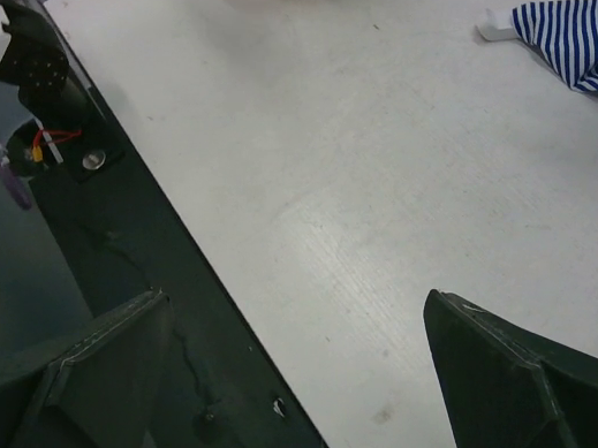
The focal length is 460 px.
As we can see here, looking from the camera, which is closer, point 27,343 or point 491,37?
point 27,343

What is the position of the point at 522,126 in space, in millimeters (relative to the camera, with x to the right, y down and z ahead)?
(252, -110, 512)

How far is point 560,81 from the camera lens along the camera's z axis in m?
0.529

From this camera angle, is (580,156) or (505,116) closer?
(580,156)

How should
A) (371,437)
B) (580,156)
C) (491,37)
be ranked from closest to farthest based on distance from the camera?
(371,437)
(580,156)
(491,37)

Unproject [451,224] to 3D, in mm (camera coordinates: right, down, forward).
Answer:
(160, 0, 476)

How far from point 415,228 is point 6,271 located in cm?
47.3

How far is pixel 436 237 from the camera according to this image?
47.2 cm

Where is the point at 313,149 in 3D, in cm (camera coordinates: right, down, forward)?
(1.8, -8.8, 53.8)

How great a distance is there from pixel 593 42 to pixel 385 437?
47.6 centimetres

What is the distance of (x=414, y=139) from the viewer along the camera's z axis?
52.4 cm

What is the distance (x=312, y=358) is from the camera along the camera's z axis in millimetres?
439

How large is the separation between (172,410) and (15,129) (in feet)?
1.470

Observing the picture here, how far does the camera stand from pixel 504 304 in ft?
1.426

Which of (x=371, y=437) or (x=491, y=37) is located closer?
(x=371, y=437)

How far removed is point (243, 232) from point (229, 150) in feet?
0.366

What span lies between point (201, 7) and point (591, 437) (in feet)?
2.349

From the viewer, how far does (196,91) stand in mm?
600

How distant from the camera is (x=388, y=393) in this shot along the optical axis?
41.6cm

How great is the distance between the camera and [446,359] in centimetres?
13.0

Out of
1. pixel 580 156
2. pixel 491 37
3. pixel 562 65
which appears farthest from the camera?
pixel 491 37

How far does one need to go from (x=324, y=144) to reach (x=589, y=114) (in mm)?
298

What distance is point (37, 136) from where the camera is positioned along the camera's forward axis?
1.851 feet
